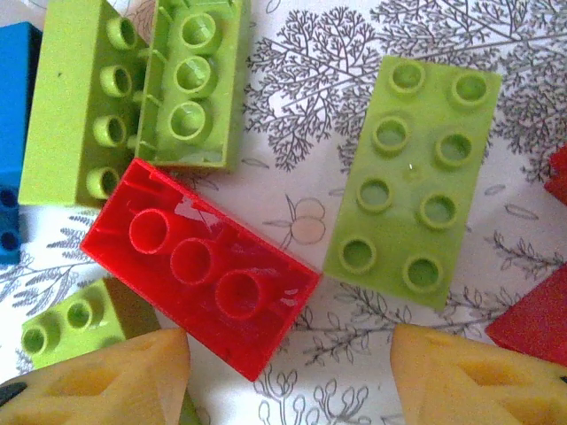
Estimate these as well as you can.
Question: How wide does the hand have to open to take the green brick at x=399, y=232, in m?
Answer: 0.031 meters

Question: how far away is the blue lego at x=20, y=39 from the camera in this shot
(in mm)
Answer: 106 millimeters

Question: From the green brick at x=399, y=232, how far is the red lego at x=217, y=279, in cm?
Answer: 5.1 centimeters

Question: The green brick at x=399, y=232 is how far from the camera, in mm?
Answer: 89 millimeters

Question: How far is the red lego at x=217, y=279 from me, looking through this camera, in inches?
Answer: 3.9 inches

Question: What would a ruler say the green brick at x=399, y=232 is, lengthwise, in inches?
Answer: 2.4 inches

